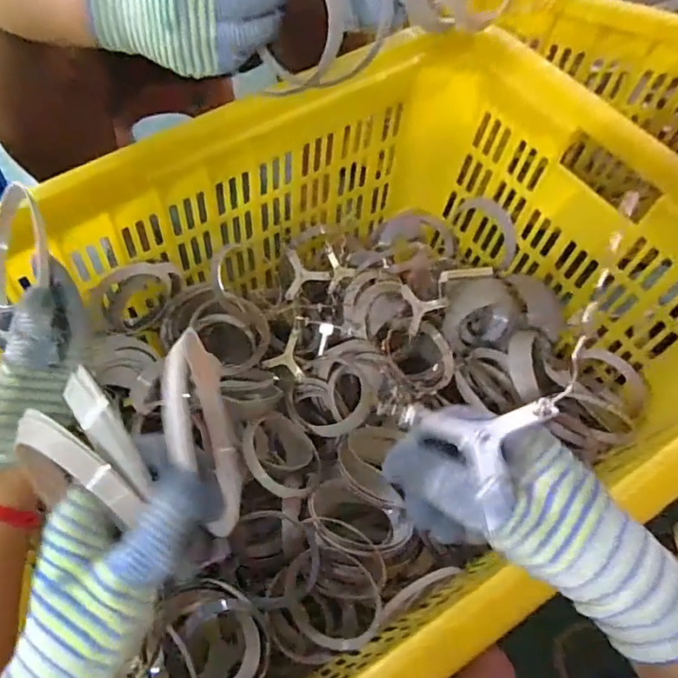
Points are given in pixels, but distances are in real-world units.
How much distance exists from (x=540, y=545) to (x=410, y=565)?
16.31 inches

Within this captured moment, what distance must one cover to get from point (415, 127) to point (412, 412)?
66.9 cm

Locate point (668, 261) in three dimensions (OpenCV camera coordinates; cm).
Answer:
(37.1, -7.7, 71.0)

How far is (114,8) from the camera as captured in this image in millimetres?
493

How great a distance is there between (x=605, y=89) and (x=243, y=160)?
0.589 m

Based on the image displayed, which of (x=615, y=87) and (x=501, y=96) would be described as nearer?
(x=501, y=96)

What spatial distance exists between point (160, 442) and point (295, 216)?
648 mm

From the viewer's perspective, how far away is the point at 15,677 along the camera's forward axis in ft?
0.637

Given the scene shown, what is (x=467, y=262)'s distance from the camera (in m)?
0.967

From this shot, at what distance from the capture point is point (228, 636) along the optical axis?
0.578 metres

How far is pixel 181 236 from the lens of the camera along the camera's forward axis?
0.714 meters

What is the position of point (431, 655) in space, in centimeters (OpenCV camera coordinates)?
(6.7, 23.6, 37.8)

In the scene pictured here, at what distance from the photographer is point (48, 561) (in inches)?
8.27

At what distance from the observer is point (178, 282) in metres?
0.764

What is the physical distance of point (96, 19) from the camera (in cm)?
50.3

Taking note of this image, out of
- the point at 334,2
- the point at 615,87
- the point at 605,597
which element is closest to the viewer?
the point at 605,597

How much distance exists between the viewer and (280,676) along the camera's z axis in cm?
62.4

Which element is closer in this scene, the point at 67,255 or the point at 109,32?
the point at 109,32

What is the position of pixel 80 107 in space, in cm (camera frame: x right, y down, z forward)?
(-33.9, -29.0, 72.0)

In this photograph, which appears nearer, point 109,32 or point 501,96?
point 109,32

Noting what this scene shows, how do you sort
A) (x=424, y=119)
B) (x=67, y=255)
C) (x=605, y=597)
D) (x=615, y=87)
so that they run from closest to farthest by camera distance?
(x=605, y=597) < (x=67, y=255) < (x=424, y=119) < (x=615, y=87)

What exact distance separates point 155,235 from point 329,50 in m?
0.306

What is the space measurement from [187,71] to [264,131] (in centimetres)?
20.2
